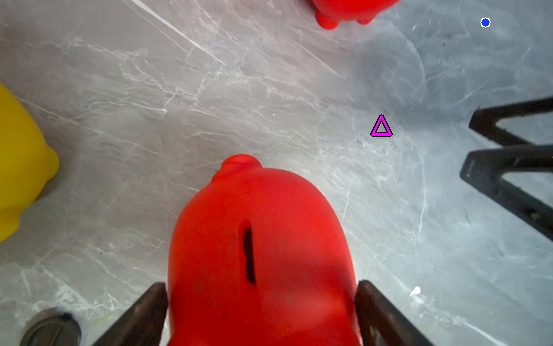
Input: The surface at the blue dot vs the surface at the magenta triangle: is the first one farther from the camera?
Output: yes
